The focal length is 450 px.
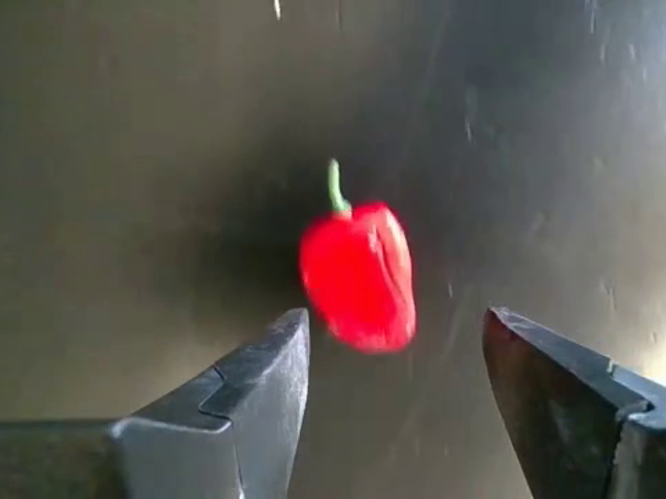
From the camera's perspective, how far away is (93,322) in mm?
130

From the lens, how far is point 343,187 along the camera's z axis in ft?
0.420

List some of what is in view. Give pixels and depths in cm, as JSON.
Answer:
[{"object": "red pepper", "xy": [360, 275], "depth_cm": 11.1}]

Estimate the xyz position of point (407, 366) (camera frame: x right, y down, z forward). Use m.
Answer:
(0.024, 0.037, 0.142)

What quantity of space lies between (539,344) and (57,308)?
0.404 ft

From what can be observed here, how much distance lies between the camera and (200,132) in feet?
0.399

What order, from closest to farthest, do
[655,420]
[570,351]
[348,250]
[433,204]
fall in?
[655,420] → [570,351] → [348,250] → [433,204]

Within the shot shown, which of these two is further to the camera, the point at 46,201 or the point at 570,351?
the point at 46,201

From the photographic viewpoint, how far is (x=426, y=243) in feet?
0.438

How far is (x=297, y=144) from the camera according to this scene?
125 mm

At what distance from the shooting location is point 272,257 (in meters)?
0.130

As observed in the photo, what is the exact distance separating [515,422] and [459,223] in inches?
2.48

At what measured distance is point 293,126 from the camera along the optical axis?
12.3cm

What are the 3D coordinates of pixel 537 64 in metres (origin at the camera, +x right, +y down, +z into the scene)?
(0.059, -0.053, 0.125)

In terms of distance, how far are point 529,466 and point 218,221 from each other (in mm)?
95

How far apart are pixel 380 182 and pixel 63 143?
84 mm

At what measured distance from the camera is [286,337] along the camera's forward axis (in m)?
0.087

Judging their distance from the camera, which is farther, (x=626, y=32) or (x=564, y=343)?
(x=626, y=32)
